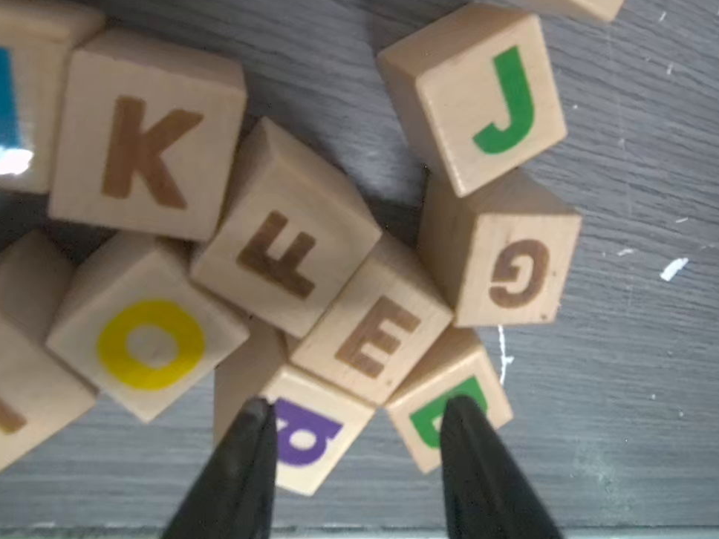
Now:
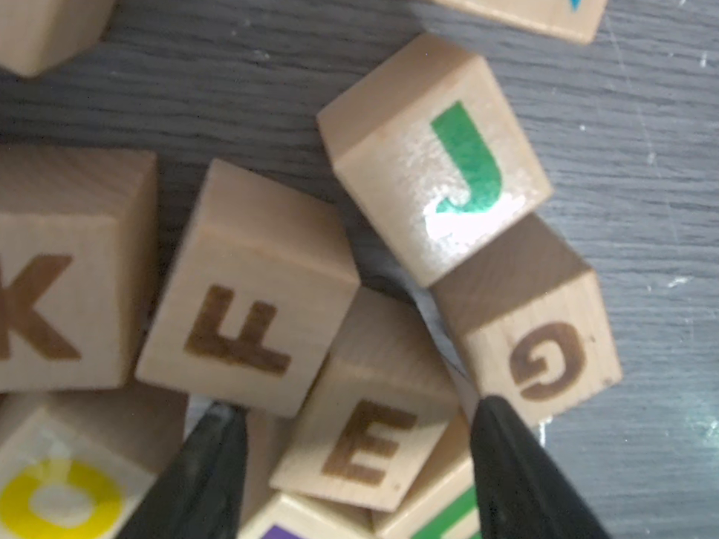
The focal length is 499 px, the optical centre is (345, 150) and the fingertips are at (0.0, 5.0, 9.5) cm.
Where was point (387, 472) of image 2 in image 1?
[385, 366]
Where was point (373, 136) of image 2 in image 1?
[448, 62]
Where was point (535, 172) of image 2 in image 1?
[557, 117]
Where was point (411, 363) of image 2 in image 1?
[421, 278]
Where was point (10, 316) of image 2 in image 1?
[138, 159]
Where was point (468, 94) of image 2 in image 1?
[523, 42]
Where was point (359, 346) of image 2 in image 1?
[387, 254]
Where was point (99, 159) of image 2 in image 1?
[202, 53]
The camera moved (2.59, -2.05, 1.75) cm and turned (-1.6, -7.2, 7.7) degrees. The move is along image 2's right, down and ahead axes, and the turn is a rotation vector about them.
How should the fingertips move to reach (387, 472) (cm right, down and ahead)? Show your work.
In image 1: (385, 366)
Lens distortion: small
Without the rotation = (385, 366) rotated by (1.6, 7.2, -7.7) degrees = (476, 343)
Disparity in y = 343 − 472 = -129 px
Pixels from centre = 343 − 150 = 193 px
Depth = (focal length × move down − pixels from centre × move ahead) ÷ disparity = (499 × (-2.05) − 193 × 1.75) ÷ (-129) = (-1022.95 − 337.75) ÷ (-129) = -1360.7 ÷ (-129) = 10.5 cm
Right of the camera ≈ 0.9 cm
Down from the camera ≈ 6.4 cm
From the fingertips = (right, down, depth) − fingertips = (0.9, 6.4, 10.5) − (0.0, 5.0, 9.5) = (0.9, 1.4, 1.0) cm
Is that point where the fingertips would close? maybe
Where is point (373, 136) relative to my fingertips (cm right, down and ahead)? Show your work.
In image 1: (448, 62)
Lens distortion: small
Without the rotation = (448, 62) rotated by (1.6, 7.2, -7.7) degrees = (502, 27)
Disparity in x = 502 − 373 = 129 px
Pixels from centre = 502 − 345 = 157 px
Depth = (focal length × move right − pixels from centre × move ahead) ÷ disparity = (499 × 2.59 − 157 × 1.75) ÷ 129 = (1292.41 − 274.75) ÷ 129 = 1017.66 ÷ 129 = 7.9 cm
Right of the camera = (x − centre x) × depth ÷ focal length = (373 − 345) × 7.9 ÷ 499 = 0.4 cm
Down from the camera = (y − centre y) × depth ÷ focal length = (136 − 150) × 7.9 ÷ 499 = -0.2 cm
From the fingertips = (right, down, depth) − fingertips = (0.4, -0.2, 7.9) − (0.0, 5.0, 9.5) = (0.4, -5.2, -1.6) cm
Is that point where the fingertips would close? no
